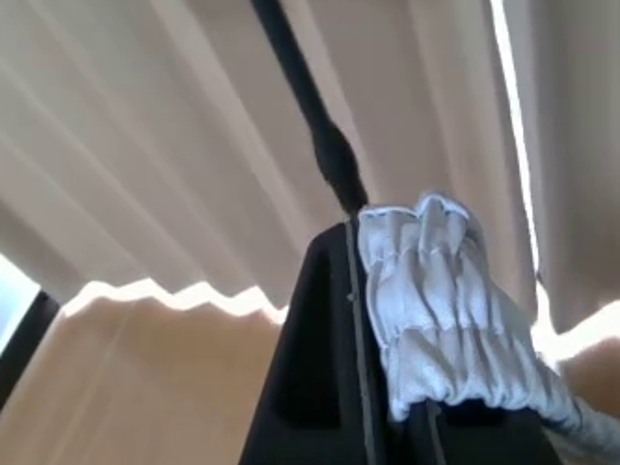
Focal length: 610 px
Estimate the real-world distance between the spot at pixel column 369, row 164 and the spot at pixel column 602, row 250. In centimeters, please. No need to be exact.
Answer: 42
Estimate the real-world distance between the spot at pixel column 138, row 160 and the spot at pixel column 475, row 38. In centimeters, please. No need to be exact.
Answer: 69
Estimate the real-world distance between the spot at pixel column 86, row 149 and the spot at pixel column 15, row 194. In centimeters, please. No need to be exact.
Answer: 31
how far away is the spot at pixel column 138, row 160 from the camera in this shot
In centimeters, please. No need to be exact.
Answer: 118
